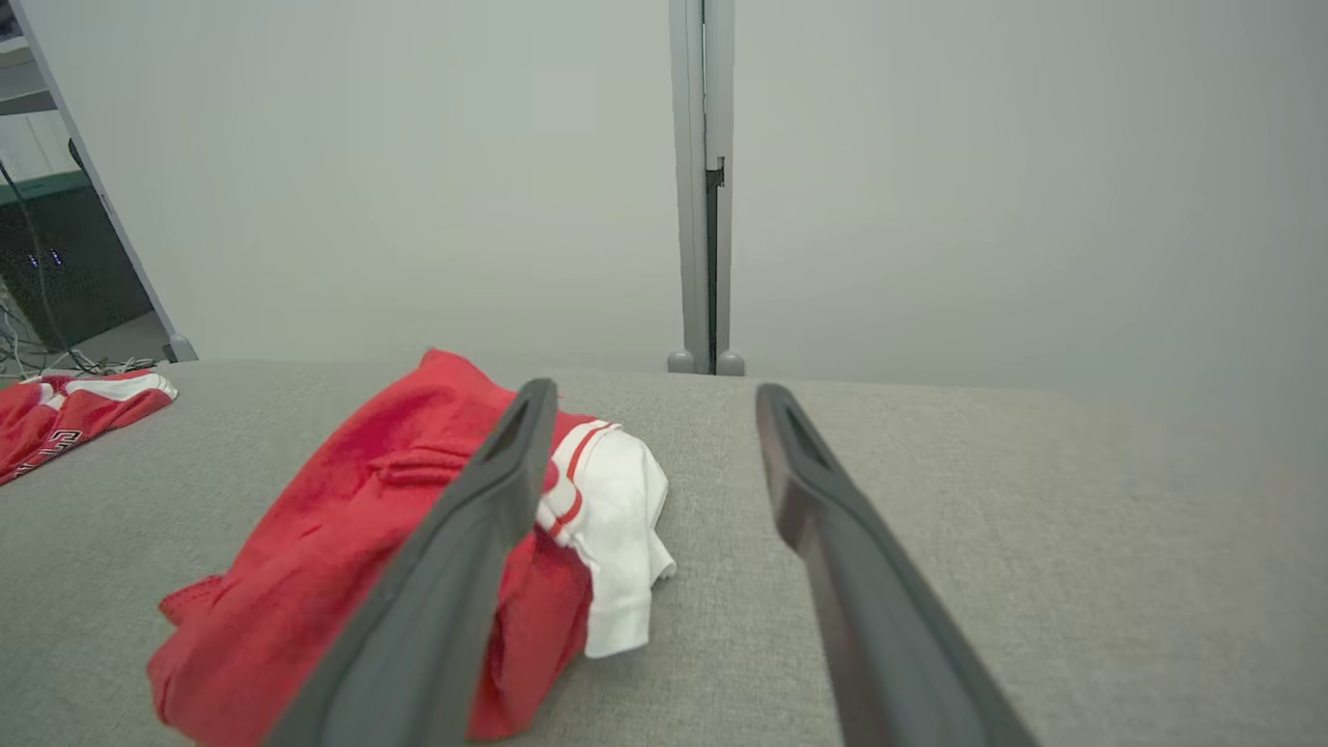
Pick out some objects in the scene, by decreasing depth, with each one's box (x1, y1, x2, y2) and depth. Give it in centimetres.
- white partition panel: [23, 0, 683, 370], 72.2 cm
- white partition panel: [728, 0, 1328, 444], 52.4 cm
- red and white cloth: [147, 351, 672, 747], 12.8 cm

